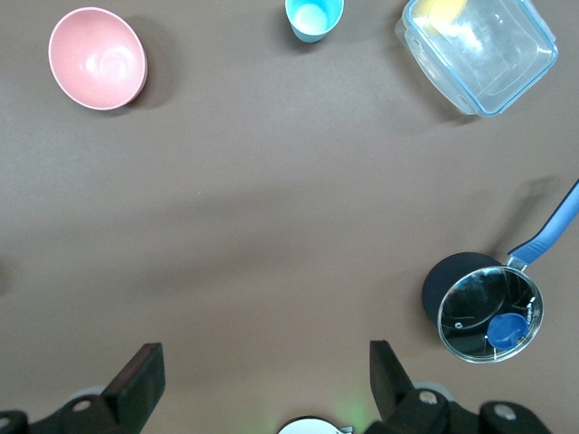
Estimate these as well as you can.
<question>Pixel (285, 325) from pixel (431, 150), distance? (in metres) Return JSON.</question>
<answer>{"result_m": 0.402}</answer>
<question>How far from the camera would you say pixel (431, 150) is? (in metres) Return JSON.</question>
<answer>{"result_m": 0.579}</answer>
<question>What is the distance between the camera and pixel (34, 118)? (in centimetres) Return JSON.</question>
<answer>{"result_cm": 55.8}</answer>
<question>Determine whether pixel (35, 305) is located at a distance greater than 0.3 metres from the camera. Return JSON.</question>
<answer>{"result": true}</answer>
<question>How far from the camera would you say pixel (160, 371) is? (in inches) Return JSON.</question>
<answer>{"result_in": 5.8}</answer>
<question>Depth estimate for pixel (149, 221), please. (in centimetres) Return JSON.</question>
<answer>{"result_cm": 59.9}</answer>
